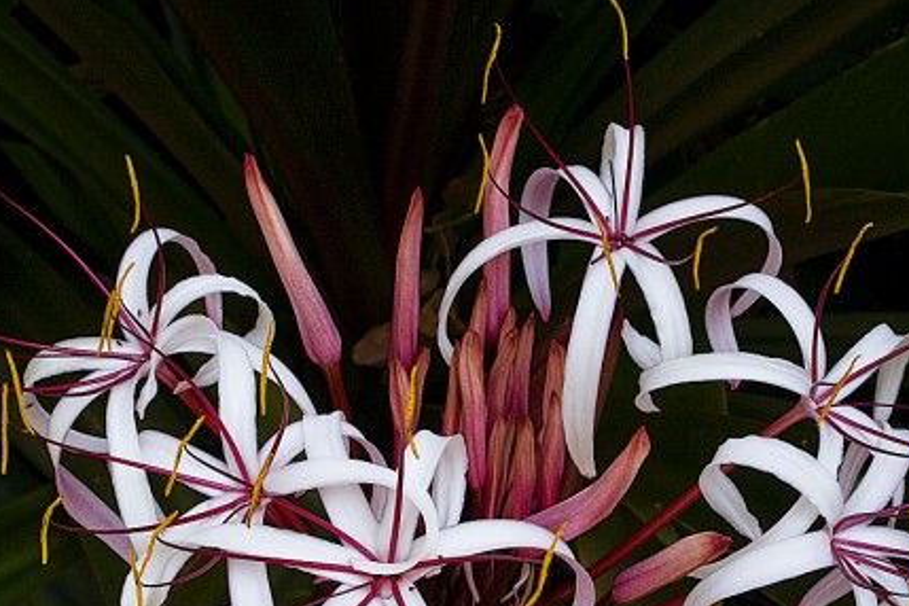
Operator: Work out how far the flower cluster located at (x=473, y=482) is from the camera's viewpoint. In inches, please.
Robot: 23.6 inches
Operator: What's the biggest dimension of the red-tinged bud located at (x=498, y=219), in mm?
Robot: 75 millimetres
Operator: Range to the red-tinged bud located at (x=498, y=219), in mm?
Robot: 636 millimetres
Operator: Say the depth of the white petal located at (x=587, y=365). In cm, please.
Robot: 59.1 centimetres
